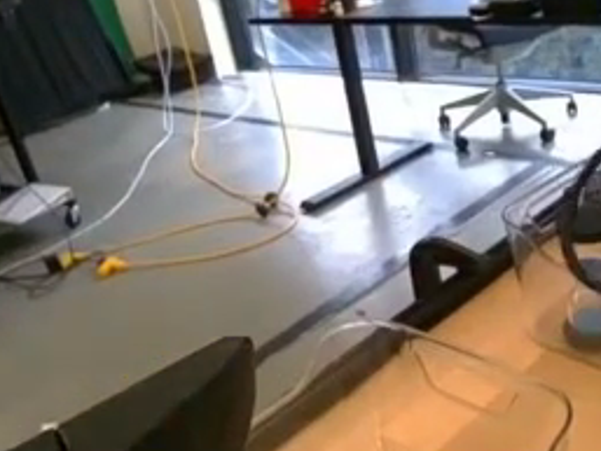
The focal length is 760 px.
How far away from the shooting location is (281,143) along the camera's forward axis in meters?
4.130

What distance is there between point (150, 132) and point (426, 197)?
235.1 centimetres

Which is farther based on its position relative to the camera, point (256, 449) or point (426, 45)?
point (426, 45)

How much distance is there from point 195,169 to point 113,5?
198.5 cm

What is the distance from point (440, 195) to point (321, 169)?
0.730m

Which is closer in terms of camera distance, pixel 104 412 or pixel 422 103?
pixel 104 412

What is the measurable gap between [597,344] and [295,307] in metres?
2.032

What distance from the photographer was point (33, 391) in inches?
96.98

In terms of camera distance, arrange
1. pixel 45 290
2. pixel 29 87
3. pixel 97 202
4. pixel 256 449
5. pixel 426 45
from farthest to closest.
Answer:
pixel 29 87 → pixel 426 45 → pixel 97 202 → pixel 45 290 → pixel 256 449

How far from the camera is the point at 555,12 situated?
1.965 metres

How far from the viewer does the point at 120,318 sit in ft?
9.109

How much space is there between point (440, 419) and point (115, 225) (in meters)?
3.174

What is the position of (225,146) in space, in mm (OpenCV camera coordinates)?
(-398, -437, 4291)

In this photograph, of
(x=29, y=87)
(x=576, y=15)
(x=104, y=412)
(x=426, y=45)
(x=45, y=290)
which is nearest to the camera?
(x=104, y=412)

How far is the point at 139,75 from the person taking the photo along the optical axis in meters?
5.639

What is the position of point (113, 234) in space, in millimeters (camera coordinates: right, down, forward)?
(-813, 44, 3483)

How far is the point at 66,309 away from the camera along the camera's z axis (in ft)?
9.618

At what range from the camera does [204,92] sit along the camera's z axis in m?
5.519

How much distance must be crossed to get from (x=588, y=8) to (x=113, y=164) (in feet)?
10.242

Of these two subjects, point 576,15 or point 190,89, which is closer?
point 576,15

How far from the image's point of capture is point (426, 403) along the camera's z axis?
55.1cm

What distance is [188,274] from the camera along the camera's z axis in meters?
2.973

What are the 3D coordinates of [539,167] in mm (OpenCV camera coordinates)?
(1039, -254, 3197)
